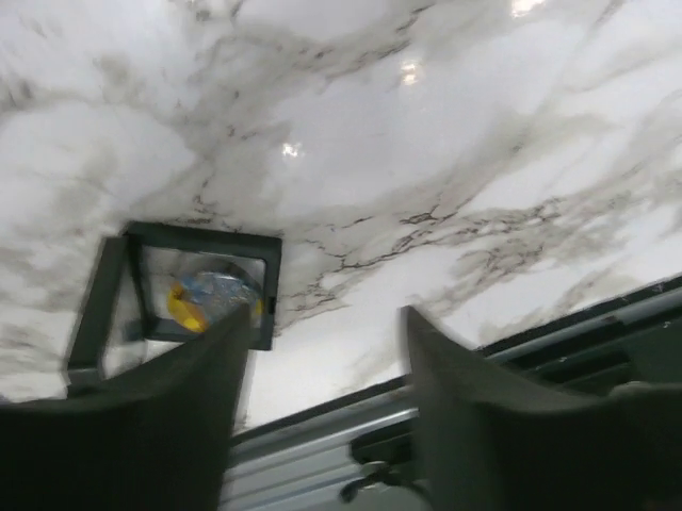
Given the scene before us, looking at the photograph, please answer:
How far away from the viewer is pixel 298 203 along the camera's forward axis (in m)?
0.180

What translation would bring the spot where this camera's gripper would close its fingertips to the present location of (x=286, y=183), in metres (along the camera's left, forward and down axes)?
(0.018, 0.024, -0.051)

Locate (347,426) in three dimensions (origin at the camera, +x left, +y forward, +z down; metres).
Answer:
(-0.003, 0.305, 0.122)

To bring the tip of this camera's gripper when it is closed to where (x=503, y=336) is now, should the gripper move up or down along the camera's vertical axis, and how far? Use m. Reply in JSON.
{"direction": "down", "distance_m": 0.025}

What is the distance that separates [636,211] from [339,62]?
0.484 feet

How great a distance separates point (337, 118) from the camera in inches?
6.17

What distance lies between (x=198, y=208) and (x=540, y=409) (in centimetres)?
15.2

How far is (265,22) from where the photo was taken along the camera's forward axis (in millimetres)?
136

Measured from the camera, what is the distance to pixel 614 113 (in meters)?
0.158

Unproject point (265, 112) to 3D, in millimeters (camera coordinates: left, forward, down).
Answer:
(29, 154, -55)

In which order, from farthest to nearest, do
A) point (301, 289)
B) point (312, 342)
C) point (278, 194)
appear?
1. point (312, 342)
2. point (301, 289)
3. point (278, 194)

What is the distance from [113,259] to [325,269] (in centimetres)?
9.1

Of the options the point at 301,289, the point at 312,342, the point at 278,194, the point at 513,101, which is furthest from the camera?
the point at 312,342

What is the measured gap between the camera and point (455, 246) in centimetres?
19.6

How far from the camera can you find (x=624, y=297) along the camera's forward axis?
0.221 metres

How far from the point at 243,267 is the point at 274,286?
0.058 feet

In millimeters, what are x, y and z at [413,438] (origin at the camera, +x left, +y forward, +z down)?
(-51, 301, 129)

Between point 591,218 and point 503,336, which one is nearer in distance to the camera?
point 591,218

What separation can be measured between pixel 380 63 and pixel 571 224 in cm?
11.5

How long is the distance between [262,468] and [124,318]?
8.79 inches

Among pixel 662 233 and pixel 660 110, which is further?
pixel 662 233

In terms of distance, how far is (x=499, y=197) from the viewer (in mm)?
180

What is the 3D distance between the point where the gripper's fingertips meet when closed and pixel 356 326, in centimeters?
8.3

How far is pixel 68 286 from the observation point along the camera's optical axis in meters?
0.205

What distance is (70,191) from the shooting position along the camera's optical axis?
17.2 cm

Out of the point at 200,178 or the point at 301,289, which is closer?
the point at 200,178

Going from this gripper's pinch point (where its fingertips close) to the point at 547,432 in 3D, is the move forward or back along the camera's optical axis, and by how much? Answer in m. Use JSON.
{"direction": "back", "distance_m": 0.078}
